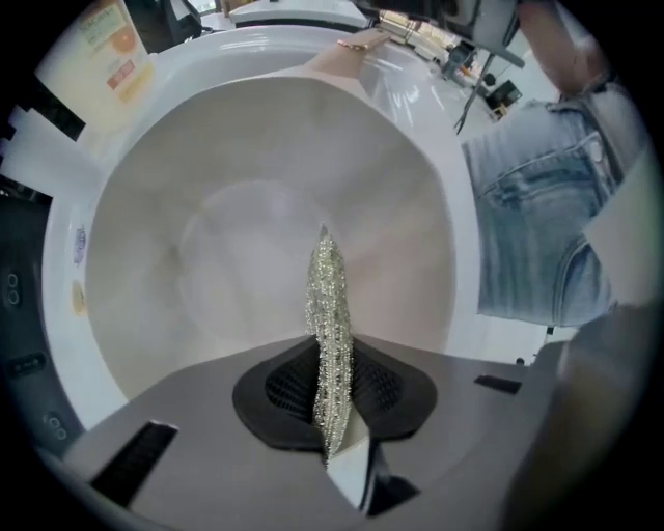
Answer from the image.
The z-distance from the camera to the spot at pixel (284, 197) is 16.8 cm.
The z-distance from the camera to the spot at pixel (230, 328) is 15.8 cm.
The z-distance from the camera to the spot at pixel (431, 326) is 18.8 cm.
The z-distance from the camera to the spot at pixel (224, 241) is 15.8 cm.
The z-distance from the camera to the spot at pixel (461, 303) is 19.9 cm.
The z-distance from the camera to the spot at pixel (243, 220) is 16.0 cm.
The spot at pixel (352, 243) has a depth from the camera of 18.2 cm.
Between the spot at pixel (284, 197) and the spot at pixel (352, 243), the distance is 9.5 cm.
